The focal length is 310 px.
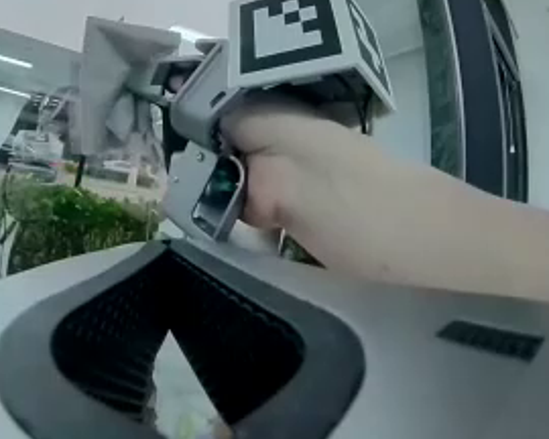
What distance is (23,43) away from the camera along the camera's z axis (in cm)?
35.4

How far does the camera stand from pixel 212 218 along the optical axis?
183 millimetres

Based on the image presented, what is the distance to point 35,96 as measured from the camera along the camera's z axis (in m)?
0.401

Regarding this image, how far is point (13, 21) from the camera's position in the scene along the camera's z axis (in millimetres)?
325

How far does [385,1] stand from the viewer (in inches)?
37.53

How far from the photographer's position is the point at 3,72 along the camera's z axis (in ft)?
1.150

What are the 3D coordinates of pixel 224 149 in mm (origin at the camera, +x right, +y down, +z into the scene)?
(-27, -38, 171)

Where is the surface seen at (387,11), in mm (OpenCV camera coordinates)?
(455, -678, 958)

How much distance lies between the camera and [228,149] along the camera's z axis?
17.2 centimetres

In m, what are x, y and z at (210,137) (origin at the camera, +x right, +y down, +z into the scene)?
(-0.033, -0.044, 0.162)

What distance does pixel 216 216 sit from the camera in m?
0.183

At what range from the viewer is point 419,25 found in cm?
100.1
